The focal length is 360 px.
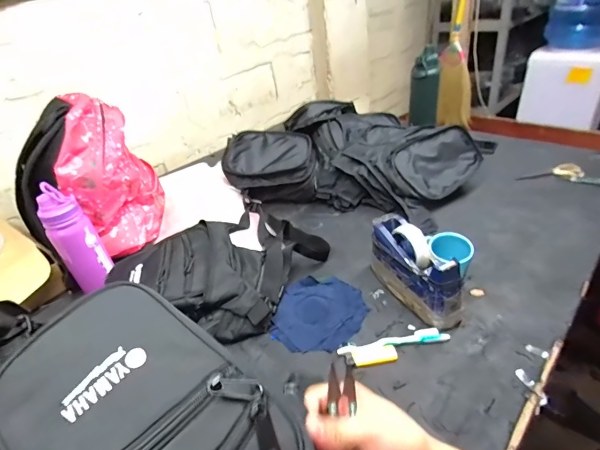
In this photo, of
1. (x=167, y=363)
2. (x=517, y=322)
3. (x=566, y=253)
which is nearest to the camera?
(x=167, y=363)

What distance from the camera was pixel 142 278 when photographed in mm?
660

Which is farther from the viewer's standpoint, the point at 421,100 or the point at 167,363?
the point at 421,100

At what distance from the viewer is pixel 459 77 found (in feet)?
5.789

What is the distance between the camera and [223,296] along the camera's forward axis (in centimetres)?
63.4

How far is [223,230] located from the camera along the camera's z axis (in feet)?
2.402

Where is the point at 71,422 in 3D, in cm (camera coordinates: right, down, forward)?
(-15.7, 13.6, 24.8)

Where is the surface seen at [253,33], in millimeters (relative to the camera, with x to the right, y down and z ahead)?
(-177, -730, 1376)

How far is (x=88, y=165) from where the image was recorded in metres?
0.728

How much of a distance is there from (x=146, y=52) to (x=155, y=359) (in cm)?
118.2

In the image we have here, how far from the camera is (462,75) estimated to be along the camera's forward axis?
5.684ft

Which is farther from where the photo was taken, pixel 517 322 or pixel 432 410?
pixel 517 322

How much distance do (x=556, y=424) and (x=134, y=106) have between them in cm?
179.6

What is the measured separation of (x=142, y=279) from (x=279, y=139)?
0.536 m

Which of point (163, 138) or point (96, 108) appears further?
point (163, 138)

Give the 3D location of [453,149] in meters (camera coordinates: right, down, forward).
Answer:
(0.394, -0.195, 0.927)

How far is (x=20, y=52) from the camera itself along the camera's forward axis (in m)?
0.940

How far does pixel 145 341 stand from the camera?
10.93 inches

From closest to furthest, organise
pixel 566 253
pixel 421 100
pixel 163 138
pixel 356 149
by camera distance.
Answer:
pixel 566 253, pixel 356 149, pixel 421 100, pixel 163 138

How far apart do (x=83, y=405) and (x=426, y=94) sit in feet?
3.802

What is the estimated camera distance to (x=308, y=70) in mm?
1633

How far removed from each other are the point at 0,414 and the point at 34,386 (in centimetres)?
2.5

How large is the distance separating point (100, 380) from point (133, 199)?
2.249 feet
